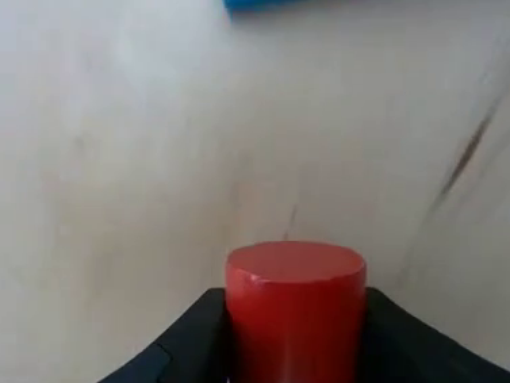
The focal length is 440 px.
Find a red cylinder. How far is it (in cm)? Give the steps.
Location: (294, 279)
Endpoints: (236, 357), (355, 357)
Span in pixels = 355 - 236 = 119 px
Actual span ≈ 2.4 cm
Depth = focal length * actual span / span in pixels = 440 * 2.4 / 119 = 8.9 cm
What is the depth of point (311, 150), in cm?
11.7
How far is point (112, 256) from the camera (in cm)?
12.4
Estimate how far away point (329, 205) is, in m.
0.121
